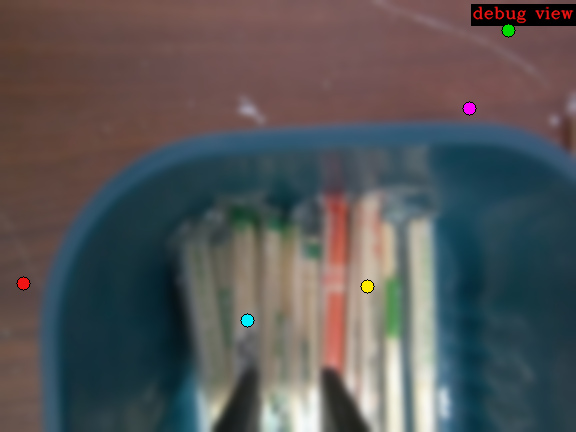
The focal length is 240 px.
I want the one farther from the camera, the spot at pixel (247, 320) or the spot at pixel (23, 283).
The spot at pixel (23, 283)

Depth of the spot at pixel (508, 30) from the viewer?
14.0 cm

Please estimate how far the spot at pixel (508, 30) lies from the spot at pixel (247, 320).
19.7 cm

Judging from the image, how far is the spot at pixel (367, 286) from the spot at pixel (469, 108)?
11.2 cm

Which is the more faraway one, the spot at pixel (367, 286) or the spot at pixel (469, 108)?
The spot at pixel (469, 108)

